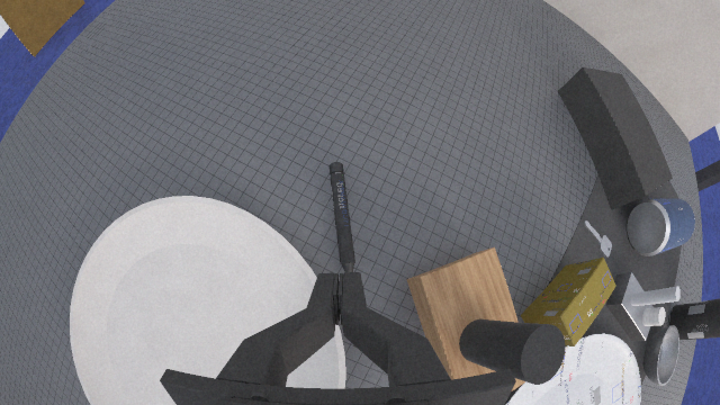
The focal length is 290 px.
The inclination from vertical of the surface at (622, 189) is 0°.
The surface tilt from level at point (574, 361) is 18°.
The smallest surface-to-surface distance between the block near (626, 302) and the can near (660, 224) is 4 centimetres.
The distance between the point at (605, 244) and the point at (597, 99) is 16 centimetres.
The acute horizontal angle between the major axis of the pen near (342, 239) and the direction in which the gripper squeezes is 84°.
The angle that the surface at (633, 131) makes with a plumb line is 90°.
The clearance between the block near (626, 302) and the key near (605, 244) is 3 centimetres.
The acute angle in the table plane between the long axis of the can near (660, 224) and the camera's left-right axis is 3°.
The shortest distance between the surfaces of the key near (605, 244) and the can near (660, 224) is 4 centimetres.
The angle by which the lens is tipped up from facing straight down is 19°.
